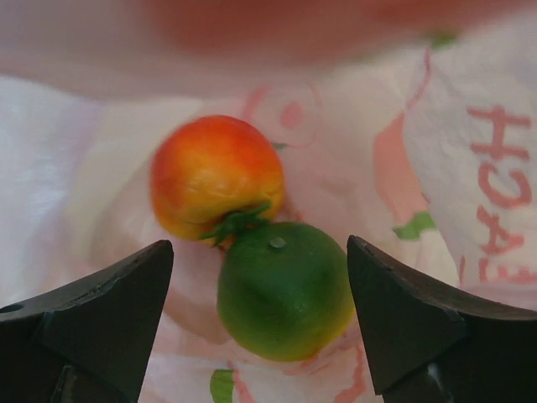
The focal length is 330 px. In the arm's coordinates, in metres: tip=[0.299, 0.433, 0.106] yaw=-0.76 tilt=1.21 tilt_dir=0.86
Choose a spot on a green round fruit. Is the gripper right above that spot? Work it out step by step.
Green round fruit: pixel (285, 290)
Spot straight below the gripper: (263, 252)
Gap right in the image ~ 0.011 m
Gap up in the image ~ -0.019 m
Image right, in the arm's axes = (cos(yaw), sin(yaw)) = (cos(-0.76), sin(-0.76)) = (0.725, -0.689)
Image up, in the arm's axes = (-sin(yaw), cos(yaw)) = (0.689, 0.725)
Move = gap right * image right + gap up * image up = 0.011 * (0.725, -0.689) + (-0.019) * (0.689, 0.725) = (-0.005, -0.021) m
Target = tip + move = (0.299, 0.433) + (-0.005, -0.021) = (0.294, 0.412) m
Length of the move = sqrt((-0.005)**2 + (-0.021)**2) = 0.022 m
Lined up (within 0.02 m)? 0.022 >= 0.02, so no
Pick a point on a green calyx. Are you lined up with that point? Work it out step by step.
Green calyx: pixel (238, 222)
Spot straight below the gripper: (263, 252)
Gap right in the image ~ -0.014 m
Gap up in the image ~ 0.017 m
Image right, in the arm's axes = (cos(yaw), sin(yaw)) = (cos(-0.76), sin(-0.76)) = (0.725, -0.689)
Image up, in the arm's axes = (-sin(yaw), cos(yaw)) = (0.689, 0.725)
Move = gap right * image right + gap up * image up = -0.014 * (0.725, -0.689) + 0.017 * (0.689, 0.725) = (0.002, 0.022) m
Target = tip + move = (0.299, 0.433) + (0.002, 0.022) = (0.301, 0.455) m
Length of the move = sqrt(0.002**2 + 0.022**2) = 0.022 m
Lined up (within 0.02 m)? 0.022 >= 0.02, so no
